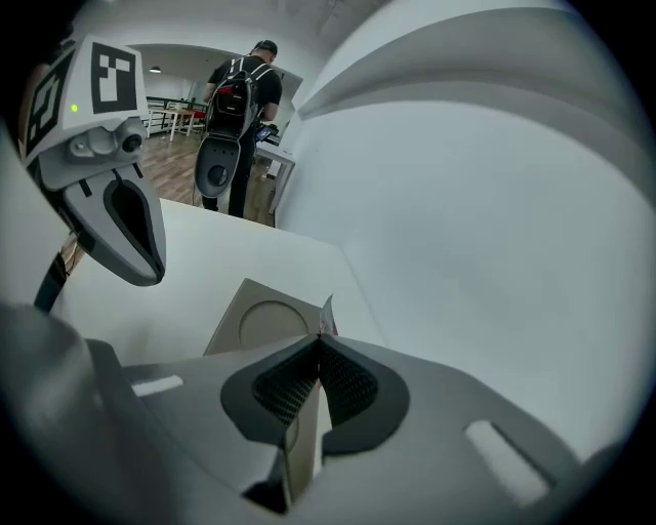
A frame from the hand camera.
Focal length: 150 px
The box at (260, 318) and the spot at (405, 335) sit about 25 cm from each other.
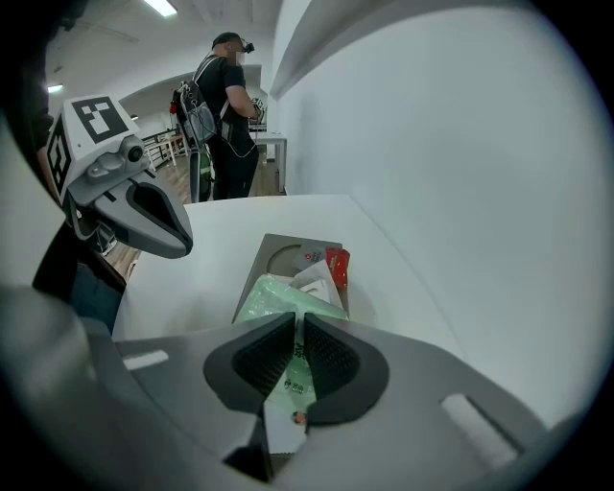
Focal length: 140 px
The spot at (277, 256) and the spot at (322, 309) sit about 10 cm from each other.
